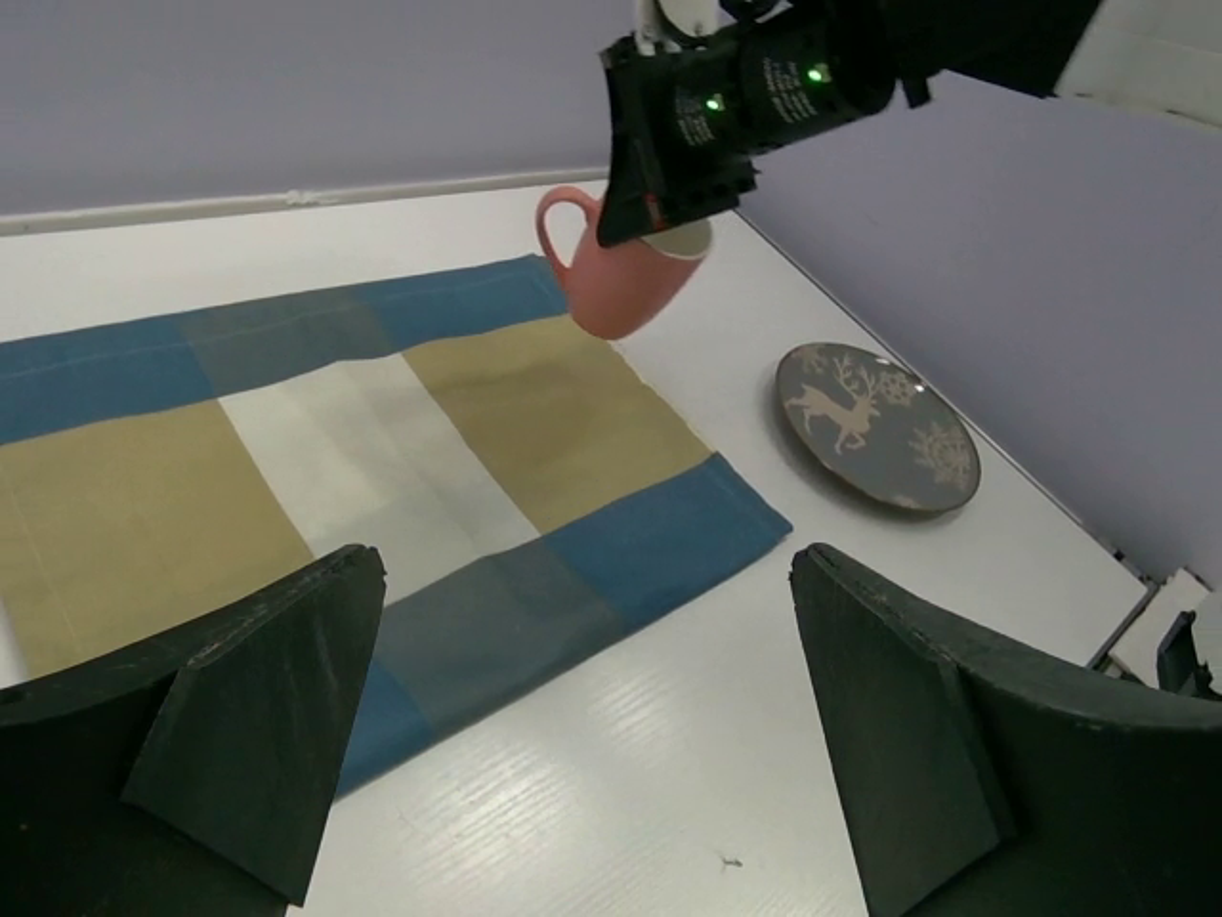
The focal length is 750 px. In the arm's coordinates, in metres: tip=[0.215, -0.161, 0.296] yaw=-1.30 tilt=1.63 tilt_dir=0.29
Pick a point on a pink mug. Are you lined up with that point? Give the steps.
Pink mug: at (617, 287)
Spot straight below the gripper: (423, 898)
Error right in the image: about 0.056 m
Error up in the image: about 0.339 m
Image right, in the arm's axes = (cos(yaw), sin(yaw)) = (cos(-1.30), sin(-1.30)) = (0.267, -0.964)
Image up, in the arm's axes = (-sin(yaw), cos(yaw)) = (0.964, 0.267)
Move = error right * image right + error up * image up = 0.056 * (0.267, -0.964) + 0.339 * (0.964, 0.267) = (0.342, 0.037) m
Goal = tip + move = (0.215, -0.161) + (0.342, 0.037) = (0.557, -0.124) m
Distance to move = sqrt(0.342^2 + 0.037^2) = 0.344 m
Lined up (within 0.02 m)? 0.344 >= 0.02, so no
